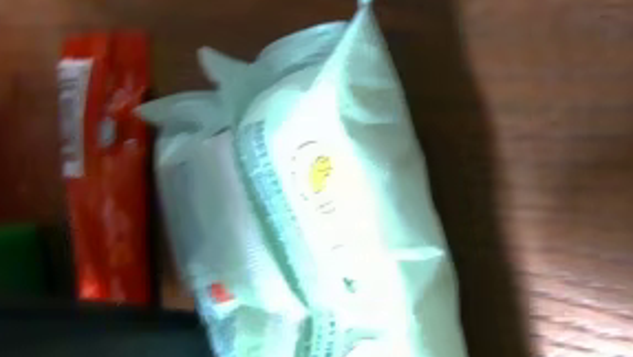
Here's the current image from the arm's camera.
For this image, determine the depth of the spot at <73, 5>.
Maybe 22 cm.
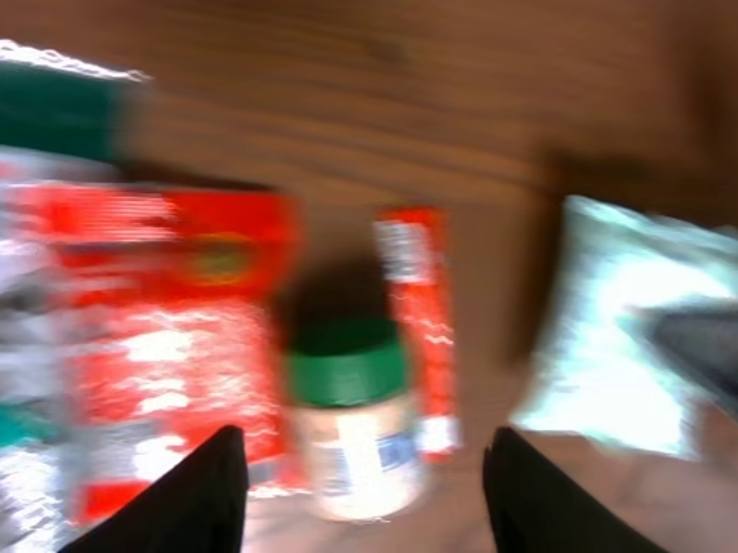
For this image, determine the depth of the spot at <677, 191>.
Maybe 35 cm.
